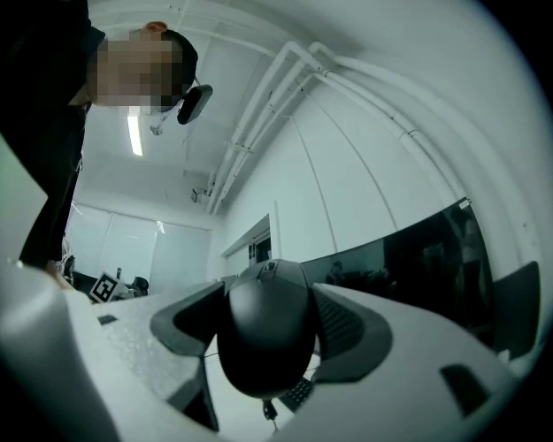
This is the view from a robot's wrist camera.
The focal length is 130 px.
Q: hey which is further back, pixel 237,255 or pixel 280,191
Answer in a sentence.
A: The farther one is pixel 237,255.
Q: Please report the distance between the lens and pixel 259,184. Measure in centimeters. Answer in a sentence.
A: I'd estimate 164 cm.
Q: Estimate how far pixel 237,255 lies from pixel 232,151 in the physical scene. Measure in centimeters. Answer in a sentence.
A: I'd say 166 cm.
